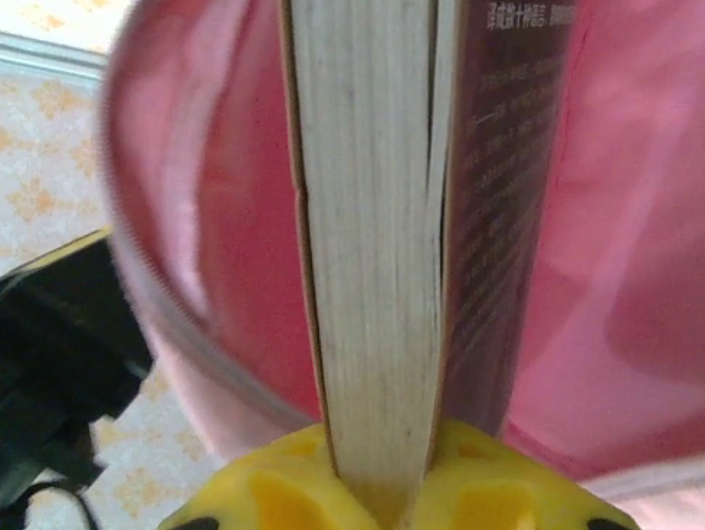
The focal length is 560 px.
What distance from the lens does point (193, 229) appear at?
18.5 centimetres

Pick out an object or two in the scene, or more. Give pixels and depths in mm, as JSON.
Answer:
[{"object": "book", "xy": [366, 190], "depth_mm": 60}]

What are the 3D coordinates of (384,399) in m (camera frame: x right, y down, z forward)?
(0.004, 0.017, 0.070)

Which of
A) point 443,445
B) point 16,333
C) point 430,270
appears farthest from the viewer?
point 16,333

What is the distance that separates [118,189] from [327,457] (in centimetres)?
13.1

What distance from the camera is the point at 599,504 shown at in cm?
6.5

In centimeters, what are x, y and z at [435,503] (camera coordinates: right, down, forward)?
(1.0, 2.8, 6.7)

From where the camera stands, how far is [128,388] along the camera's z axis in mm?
233

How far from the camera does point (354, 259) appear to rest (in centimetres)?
6.4

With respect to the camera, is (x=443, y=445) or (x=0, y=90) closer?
(x=443, y=445)

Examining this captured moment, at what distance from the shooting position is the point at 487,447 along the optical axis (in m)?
0.081

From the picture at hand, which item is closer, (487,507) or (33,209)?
(487,507)

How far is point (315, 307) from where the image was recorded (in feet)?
0.225

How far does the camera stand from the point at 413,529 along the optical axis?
6.2 cm

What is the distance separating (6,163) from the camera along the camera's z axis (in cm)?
75.3

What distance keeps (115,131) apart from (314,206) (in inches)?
5.55

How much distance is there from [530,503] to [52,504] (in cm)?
78.8
